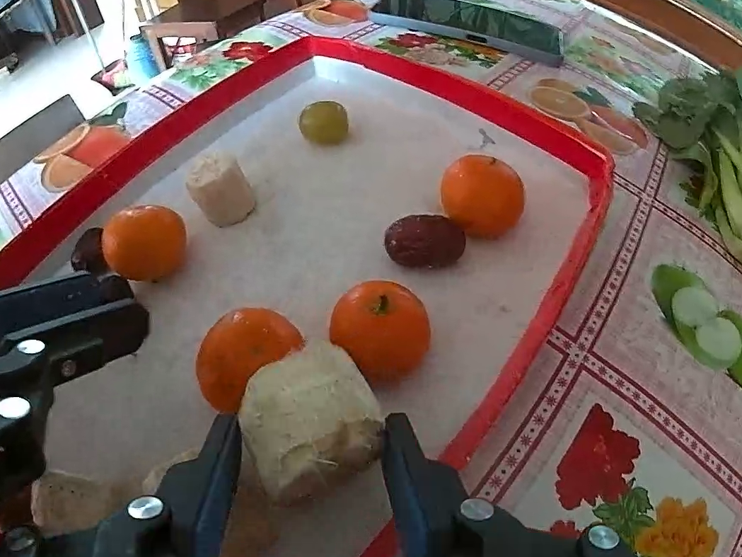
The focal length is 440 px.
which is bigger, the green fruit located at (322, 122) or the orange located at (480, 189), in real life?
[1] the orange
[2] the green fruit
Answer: 1
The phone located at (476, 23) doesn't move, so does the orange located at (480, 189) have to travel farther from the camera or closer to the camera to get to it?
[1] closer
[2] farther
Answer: 2
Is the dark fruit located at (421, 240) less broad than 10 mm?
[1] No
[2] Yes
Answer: 1
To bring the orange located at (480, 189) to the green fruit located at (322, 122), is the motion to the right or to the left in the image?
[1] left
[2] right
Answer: 1
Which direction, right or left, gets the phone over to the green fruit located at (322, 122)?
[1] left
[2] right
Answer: 1
